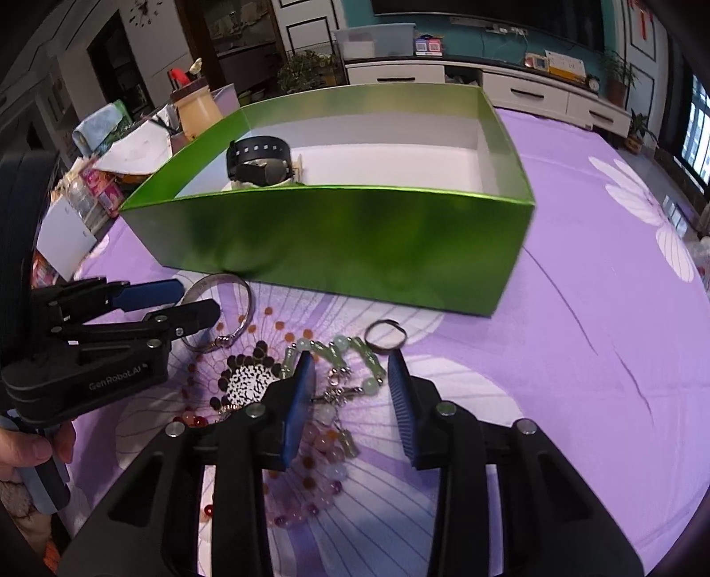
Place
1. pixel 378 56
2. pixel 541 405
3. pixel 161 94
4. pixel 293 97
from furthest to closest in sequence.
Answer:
pixel 161 94
pixel 378 56
pixel 293 97
pixel 541 405

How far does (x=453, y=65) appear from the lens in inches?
43.91

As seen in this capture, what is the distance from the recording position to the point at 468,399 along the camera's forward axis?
0.365ft

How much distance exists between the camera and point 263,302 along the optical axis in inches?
6.56

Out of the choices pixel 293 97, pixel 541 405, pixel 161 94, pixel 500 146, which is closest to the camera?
pixel 541 405

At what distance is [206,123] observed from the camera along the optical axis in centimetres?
31.3

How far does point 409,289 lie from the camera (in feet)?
0.44

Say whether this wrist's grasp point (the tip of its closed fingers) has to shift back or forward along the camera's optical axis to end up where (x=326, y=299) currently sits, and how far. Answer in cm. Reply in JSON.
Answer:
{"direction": "forward", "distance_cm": 3.1}

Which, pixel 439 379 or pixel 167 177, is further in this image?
pixel 167 177

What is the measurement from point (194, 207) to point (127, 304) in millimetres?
87

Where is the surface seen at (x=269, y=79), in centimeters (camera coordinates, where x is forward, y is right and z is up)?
(269.0, -107.4, 276.0)

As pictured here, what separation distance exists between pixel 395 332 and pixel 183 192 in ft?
0.78

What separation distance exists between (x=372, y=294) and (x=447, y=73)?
1813 mm

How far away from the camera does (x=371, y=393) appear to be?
0.400 ft

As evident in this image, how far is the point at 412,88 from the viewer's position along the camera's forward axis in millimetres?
206

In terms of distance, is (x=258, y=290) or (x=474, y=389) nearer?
(x=474, y=389)

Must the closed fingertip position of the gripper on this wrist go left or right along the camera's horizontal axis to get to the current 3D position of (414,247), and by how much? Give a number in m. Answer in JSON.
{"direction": "right", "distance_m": 0.025}

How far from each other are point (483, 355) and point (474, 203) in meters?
0.08

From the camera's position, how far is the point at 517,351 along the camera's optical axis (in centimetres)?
11.9

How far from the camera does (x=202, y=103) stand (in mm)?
292

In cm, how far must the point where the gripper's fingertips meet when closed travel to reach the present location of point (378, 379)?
1.5

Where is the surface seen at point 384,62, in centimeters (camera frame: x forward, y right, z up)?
(120.4, 19.9, 135.3)

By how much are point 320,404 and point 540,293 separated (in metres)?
0.14

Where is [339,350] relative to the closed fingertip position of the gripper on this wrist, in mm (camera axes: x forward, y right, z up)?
(8, -7, 5)

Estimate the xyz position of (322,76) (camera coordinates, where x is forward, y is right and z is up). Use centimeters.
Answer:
(145.7, -19.2, 146.4)

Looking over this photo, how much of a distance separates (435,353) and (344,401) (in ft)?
0.16

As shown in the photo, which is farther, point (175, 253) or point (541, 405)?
point (175, 253)
